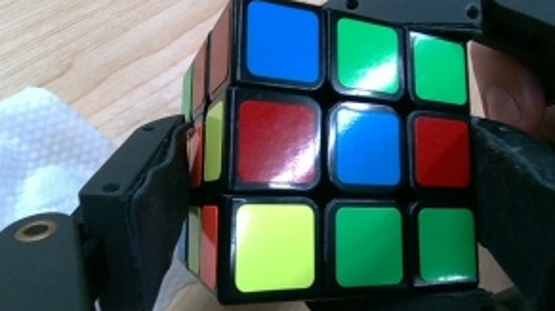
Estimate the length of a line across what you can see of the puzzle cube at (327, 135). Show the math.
Actual size: about 5.7 cm
Edges: (327, 10), (327, 296)
Apparent size = 296 - 10 = 286 px
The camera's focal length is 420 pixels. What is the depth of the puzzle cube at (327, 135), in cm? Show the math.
Distance from the camera = focal length * actual size / apparent size = 420 * 5.7 / 286 = 8.4 cm
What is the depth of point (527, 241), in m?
0.068
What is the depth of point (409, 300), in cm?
8.7
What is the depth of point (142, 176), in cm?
7.5
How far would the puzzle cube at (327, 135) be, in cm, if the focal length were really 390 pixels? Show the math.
Distance from the camera = focal length * actual size / apparent size = 390 * 5.7 / 286 = 7.8 cm
